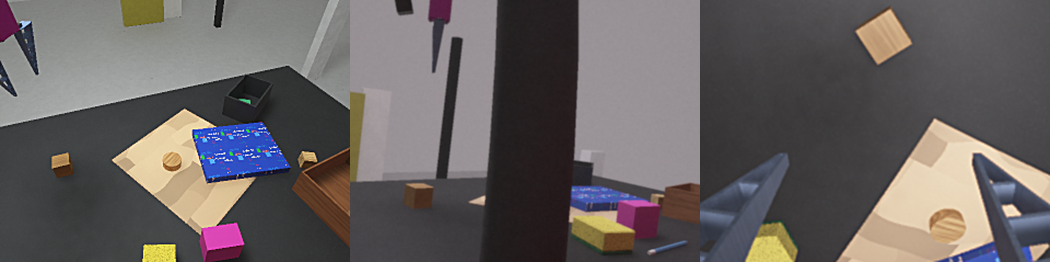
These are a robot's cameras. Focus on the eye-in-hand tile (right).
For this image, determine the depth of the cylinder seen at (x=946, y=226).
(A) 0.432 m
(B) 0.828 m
A

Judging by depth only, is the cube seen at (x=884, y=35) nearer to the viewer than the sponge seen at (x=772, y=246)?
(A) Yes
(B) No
A

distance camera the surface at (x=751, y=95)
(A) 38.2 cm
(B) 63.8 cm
A

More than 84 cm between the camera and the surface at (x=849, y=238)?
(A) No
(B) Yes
A

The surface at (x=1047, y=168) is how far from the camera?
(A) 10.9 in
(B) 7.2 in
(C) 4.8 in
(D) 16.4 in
D

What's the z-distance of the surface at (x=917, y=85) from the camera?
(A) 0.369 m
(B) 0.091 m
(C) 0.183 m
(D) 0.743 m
A

